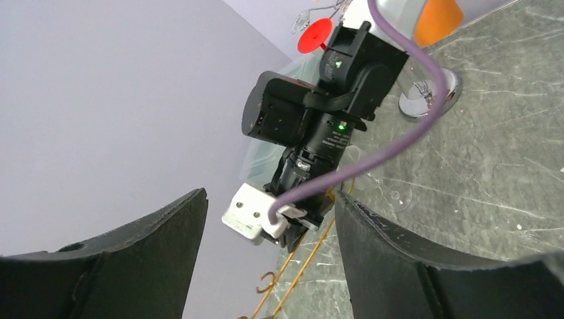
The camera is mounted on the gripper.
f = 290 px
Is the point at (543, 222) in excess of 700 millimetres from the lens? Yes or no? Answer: No
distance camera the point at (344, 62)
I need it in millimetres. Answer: 287 millimetres
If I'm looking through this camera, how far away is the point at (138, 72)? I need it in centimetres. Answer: 70.4 centimetres
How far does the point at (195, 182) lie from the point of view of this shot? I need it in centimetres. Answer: 73.9 centimetres
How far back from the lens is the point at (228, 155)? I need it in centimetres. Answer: 80.8 centimetres
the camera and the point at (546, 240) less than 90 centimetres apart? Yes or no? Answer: Yes
